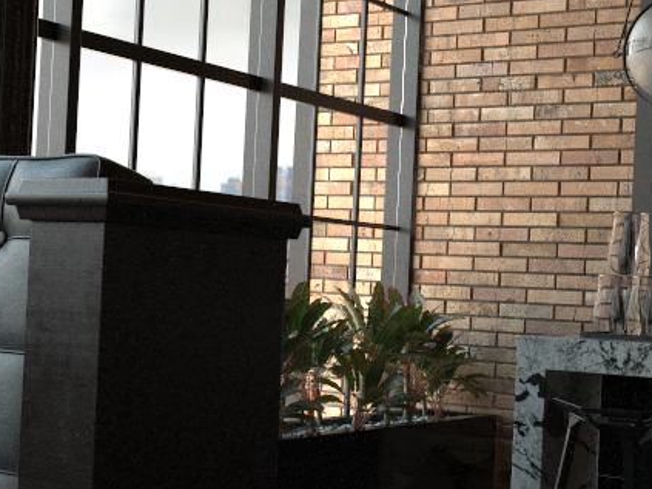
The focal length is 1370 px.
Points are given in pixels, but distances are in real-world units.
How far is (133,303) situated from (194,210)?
163 mm

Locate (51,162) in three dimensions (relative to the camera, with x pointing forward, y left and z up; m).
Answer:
(2.09, 0.42, 0.13)

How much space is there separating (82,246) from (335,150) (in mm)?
4531

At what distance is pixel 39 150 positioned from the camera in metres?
4.74

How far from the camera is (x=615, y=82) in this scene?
6277mm

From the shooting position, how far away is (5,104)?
2811 mm

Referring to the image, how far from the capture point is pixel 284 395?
4.99m

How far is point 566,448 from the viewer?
4039mm

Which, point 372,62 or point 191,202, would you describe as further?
point 372,62

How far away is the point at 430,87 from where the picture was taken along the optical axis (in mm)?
6795

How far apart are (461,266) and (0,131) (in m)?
4.08

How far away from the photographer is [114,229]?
6.02 ft

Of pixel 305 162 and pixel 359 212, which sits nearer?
pixel 305 162

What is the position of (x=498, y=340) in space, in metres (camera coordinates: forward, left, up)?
(6.53, -0.82, -0.46)

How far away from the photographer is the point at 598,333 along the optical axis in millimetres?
4462

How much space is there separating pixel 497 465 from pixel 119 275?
4.88 metres

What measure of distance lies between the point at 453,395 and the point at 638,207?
1.28m

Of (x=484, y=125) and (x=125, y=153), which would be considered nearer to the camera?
(x=125, y=153)

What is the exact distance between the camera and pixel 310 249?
6160 mm

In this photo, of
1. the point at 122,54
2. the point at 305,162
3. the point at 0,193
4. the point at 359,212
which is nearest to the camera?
the point at 0,193

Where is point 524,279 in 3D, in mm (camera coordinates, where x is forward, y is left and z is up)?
(6469, -938, -168)

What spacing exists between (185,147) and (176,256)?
11.5 ft

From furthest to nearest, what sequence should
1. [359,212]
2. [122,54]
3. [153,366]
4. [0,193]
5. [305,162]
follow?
[359,212], [305,162], [122,54], [0,193], [153,366]
